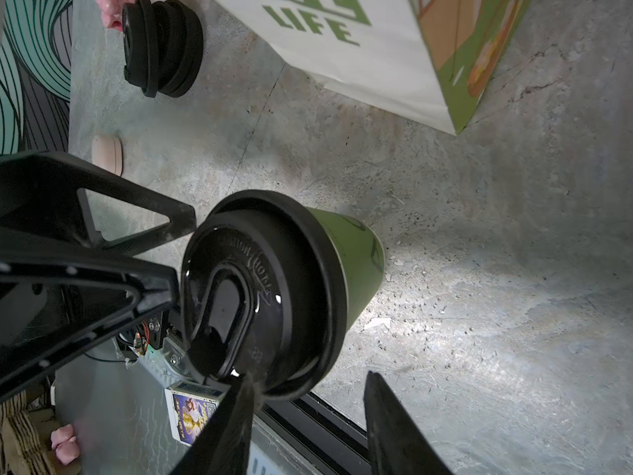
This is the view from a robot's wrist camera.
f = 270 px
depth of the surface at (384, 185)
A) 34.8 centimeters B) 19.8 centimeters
B
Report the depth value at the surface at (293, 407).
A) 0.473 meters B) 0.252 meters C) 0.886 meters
B
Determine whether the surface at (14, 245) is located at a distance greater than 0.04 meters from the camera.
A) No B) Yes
B
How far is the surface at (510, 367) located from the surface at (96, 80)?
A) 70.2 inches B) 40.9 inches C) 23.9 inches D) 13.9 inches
C
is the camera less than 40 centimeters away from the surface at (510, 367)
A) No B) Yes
B
